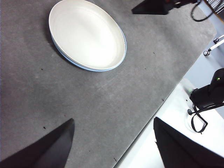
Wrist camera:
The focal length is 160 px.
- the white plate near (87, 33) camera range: 17 inches.
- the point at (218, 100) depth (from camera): 17 inches.
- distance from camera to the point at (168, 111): 18 inches.
